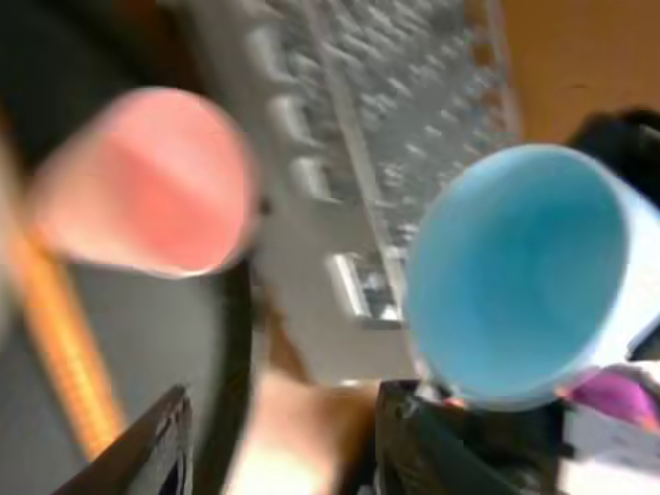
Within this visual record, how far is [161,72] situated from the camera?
0.261 m

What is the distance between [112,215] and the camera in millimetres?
156

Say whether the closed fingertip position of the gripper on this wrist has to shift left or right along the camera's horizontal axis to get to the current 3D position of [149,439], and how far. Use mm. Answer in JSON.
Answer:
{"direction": "left", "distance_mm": 18}

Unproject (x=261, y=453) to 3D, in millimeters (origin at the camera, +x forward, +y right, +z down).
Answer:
(332, -52, 155)

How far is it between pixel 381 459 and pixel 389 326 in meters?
0.236

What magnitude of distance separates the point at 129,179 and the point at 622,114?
0.732ft

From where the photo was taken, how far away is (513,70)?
25.20 inches

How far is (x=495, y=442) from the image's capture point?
42.8 cm

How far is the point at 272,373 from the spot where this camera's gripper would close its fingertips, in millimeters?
263

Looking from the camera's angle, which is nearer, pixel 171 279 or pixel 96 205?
pixel 96 205

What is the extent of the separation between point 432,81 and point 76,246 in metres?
0.503

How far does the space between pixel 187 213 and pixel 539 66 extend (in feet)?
1.970

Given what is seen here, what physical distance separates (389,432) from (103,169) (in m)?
0.133

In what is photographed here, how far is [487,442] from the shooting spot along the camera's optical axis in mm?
436

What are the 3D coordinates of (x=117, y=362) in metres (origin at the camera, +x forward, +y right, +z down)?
(0.235, -0.117, 0.063)

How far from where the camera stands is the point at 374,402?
1.551ft

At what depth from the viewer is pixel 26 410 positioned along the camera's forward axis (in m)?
0.195

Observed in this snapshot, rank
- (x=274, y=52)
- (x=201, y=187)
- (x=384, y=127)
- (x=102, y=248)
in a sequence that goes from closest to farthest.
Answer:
(x=102, y=248) → (x=201, y=187) → (x=274, y=52) → (x=384, y=127)

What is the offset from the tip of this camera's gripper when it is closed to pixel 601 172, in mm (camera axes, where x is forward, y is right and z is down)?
(25, 78, -53)

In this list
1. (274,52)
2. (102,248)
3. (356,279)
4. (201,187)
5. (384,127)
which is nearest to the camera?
(102,248)

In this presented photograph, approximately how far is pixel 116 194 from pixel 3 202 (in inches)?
3.07

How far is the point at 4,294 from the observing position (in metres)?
0.190

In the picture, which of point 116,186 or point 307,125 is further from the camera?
point 307,125

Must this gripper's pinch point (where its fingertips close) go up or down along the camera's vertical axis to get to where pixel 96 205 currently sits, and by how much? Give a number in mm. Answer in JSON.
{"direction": "up", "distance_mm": 49}

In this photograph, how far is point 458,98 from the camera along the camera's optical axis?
1.962 feet

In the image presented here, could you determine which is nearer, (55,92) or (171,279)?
(55,92)

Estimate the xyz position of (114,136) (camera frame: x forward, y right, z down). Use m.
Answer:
(0.159, -0.080, -0.041)
